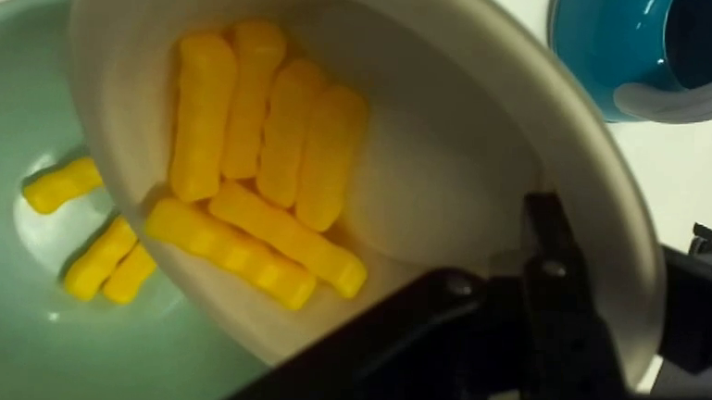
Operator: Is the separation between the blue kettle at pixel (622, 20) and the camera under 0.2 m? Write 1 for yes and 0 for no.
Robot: 0
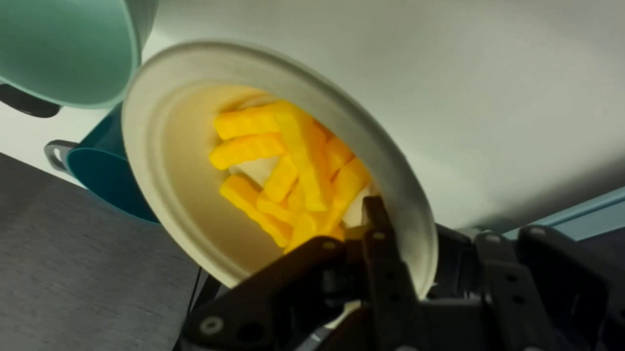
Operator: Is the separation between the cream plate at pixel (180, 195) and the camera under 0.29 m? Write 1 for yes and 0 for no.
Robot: 1
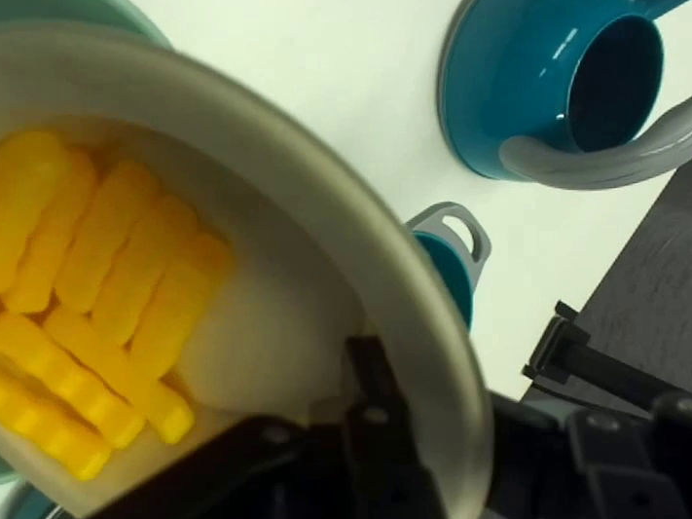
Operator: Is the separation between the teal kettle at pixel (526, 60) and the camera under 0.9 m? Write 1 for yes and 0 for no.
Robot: 1
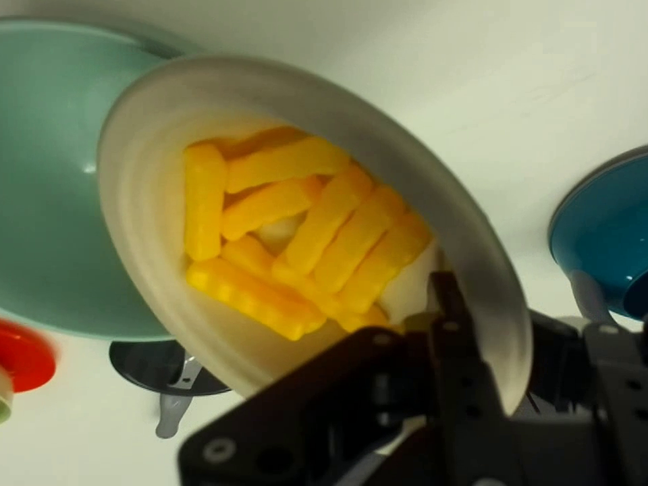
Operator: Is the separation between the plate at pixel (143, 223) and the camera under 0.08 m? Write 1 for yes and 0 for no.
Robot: 0
